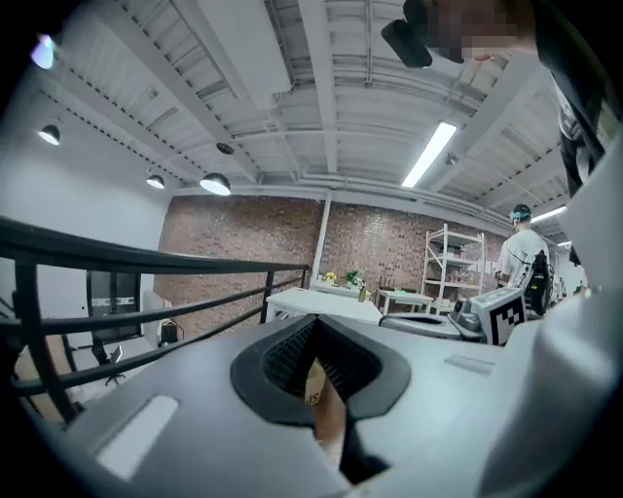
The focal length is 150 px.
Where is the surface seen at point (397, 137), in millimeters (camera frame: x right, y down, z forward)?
(1279, -1691, 1759)

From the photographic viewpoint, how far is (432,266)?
95.08 inches

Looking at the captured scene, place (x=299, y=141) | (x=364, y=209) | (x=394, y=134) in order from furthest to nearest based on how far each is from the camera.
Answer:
(x=364, y=209) > (x=299, y=141) > (x=394, y=134)

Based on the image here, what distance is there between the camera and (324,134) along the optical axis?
6.001 feet

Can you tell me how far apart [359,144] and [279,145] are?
1.338 meters

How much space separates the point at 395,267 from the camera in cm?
255.2

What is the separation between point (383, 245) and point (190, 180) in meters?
5.371

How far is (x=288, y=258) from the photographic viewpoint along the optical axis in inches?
114.83

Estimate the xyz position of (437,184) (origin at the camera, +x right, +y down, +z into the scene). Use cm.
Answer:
(232.3, -120.0, 216.0)

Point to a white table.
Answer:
(326, 304)

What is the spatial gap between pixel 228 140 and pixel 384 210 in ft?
10.650

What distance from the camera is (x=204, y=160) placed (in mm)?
2657

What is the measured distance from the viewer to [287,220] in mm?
3075

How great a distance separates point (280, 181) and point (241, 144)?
1.199m

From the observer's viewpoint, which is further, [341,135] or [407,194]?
[407,194]

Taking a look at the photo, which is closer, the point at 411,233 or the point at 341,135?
the point at 341,135

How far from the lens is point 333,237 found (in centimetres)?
283.1

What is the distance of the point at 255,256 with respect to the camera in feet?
9.941
